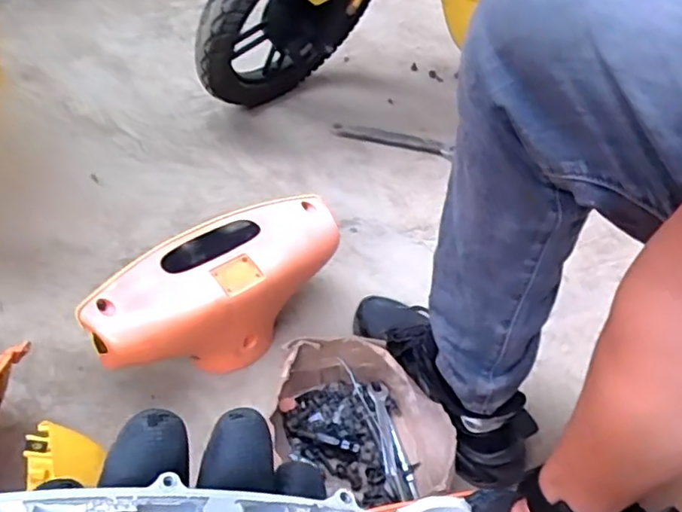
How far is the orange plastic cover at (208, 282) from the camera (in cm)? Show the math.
Edge pixels: (98, 355), (340, 234)
Actual span ~ 32.1 cm
Apparent span = sqrt((340 - 98)**2 + (355 - 234)**2) = 271 px
Focal length ~ 600 px
Distance = focal length * actual span / apparent span = 600 * 32.1 / 271 = 71.1 cm
